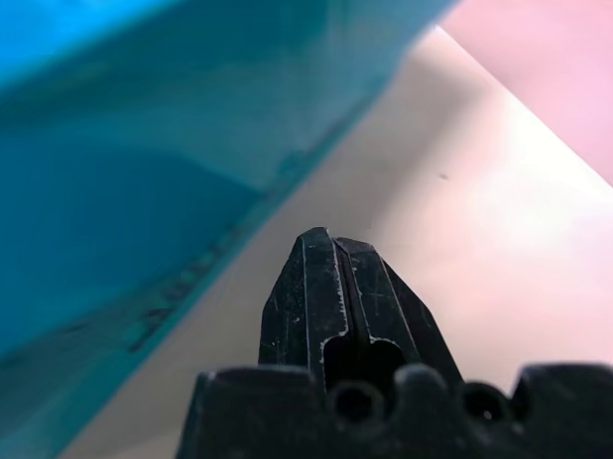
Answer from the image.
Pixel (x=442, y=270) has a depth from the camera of 13.5cm.
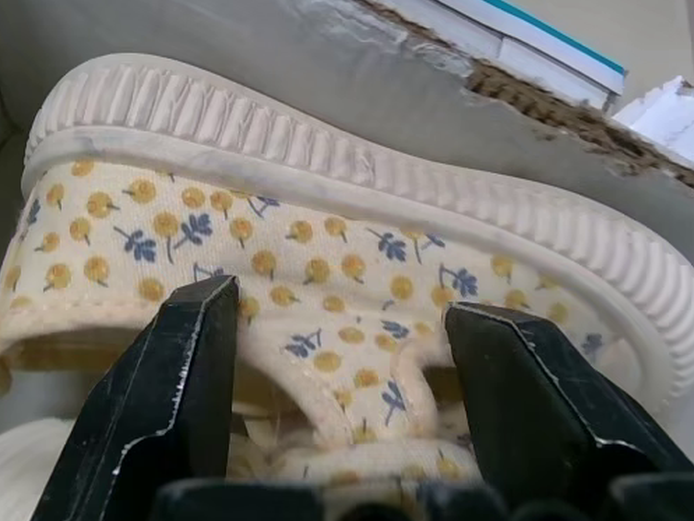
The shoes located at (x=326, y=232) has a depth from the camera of 11.6cm.
